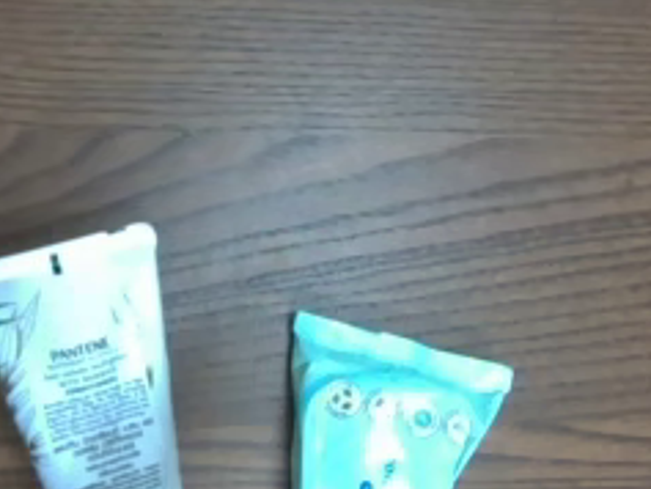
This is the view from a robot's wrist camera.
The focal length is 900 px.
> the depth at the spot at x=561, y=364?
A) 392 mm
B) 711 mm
A
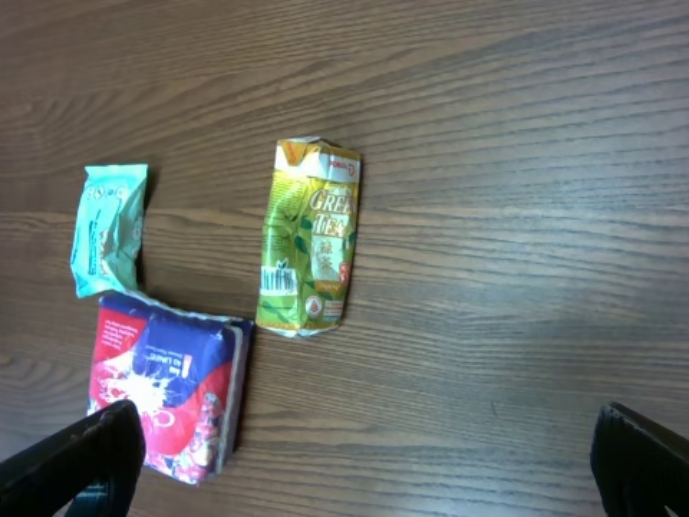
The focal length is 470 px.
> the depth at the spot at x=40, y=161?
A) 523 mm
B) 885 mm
A
